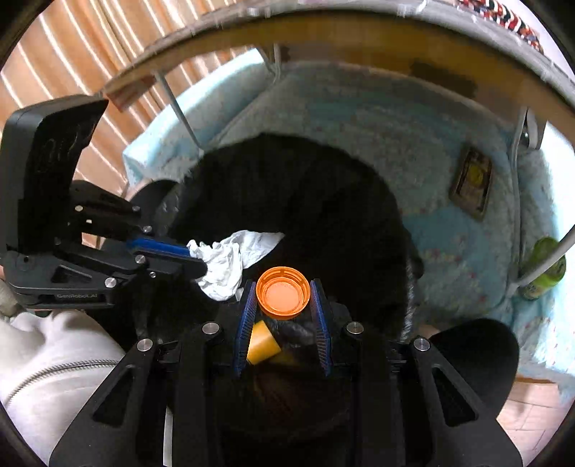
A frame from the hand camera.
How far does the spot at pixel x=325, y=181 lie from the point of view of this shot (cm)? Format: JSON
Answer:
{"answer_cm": 15.1}
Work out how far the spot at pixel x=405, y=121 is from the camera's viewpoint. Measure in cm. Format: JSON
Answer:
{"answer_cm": 33.1}
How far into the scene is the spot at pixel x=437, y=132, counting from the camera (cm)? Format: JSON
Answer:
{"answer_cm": 30.3}
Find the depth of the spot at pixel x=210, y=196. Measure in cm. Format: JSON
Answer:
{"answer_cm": 18.0}
